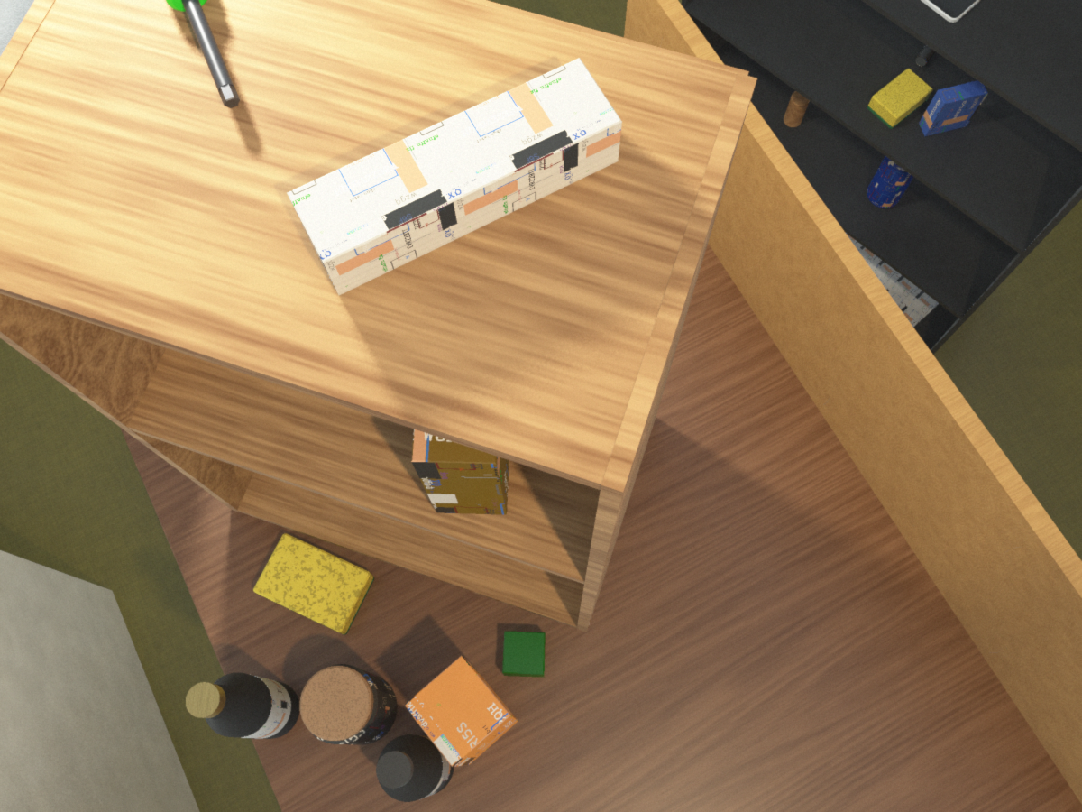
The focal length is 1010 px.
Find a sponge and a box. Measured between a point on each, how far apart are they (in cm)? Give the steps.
Sponge: at (314, 584), depth ~ 111.4 cm
Box: at (458, 175), depth ~ 53.1 cm
Offset in the image plane ~ 38.0 cm
Depth offset = 111.4 - 53.1 = 58.3 cm
Straight-line distance = sqrt(offset in the image plane**2 + depth offset**2) = sqrt(38.0**2 + 58.3**2) = 69.6 cm
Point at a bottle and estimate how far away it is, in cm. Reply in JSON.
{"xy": [412, 769], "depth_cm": 87.2}
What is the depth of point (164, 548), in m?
2.007
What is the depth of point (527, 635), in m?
1.081
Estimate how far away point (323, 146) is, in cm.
58.5
